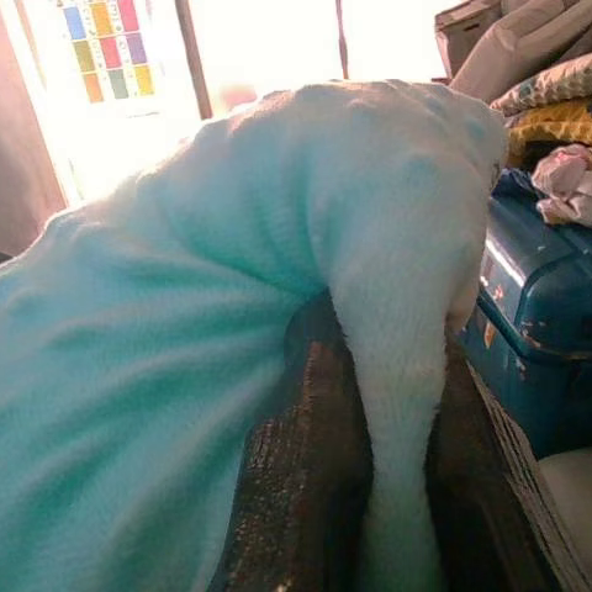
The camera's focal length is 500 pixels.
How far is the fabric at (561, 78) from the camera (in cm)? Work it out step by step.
Physical size ≈ 5.6 cm
Opposite edges: (559, 64), (566, 100)
Size in the image = √((566 - 559)² + (100 - 64)²) = 37 px
Distance = focal length × physical size / size in the image = 500 × 5.6 / 37 = 75.7 cm
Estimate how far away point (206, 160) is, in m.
0.121
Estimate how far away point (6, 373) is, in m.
0.102
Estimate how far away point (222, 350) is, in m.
0.099
